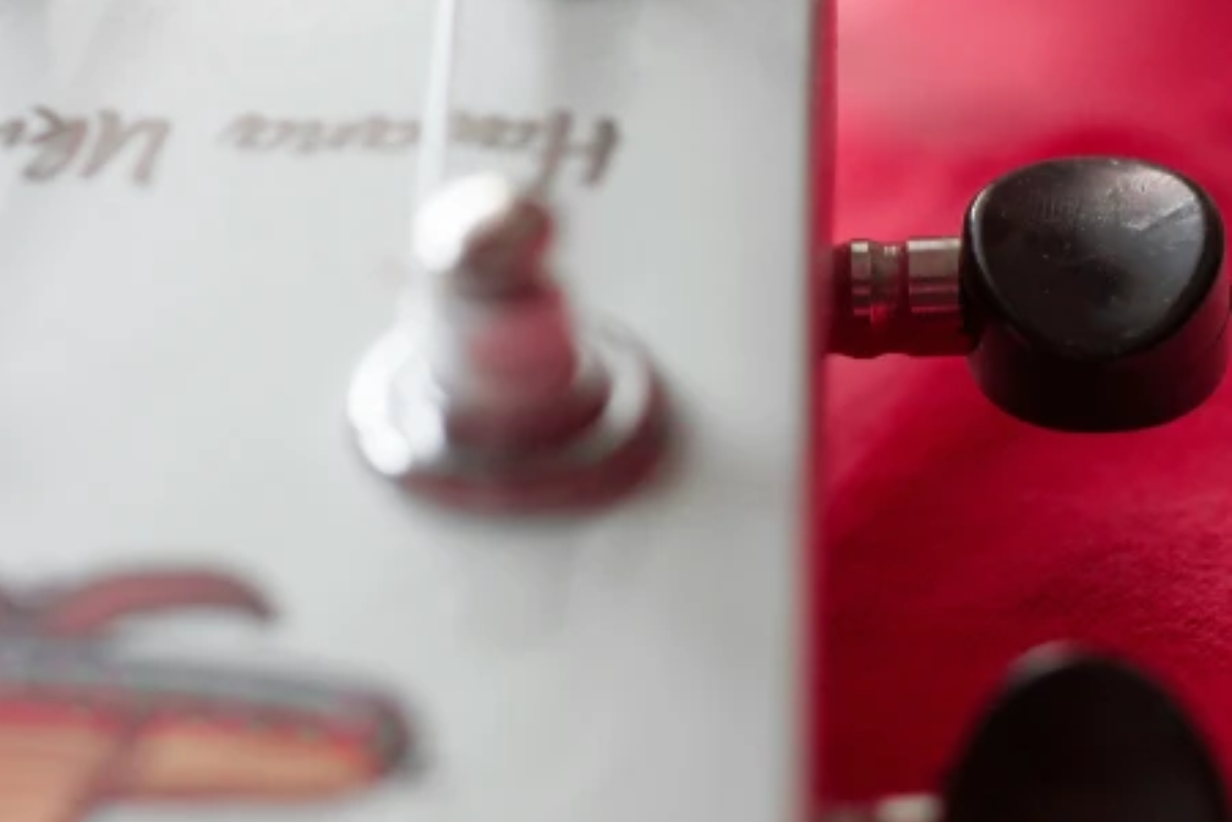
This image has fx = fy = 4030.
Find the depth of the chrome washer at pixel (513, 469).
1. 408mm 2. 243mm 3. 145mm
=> 3
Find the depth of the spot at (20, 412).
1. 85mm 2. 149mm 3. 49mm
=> 2
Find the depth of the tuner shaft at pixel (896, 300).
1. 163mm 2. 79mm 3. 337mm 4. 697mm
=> 1
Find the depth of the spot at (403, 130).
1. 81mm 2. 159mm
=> 2
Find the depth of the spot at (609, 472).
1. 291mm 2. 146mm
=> 2
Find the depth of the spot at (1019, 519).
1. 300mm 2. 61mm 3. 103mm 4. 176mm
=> 4
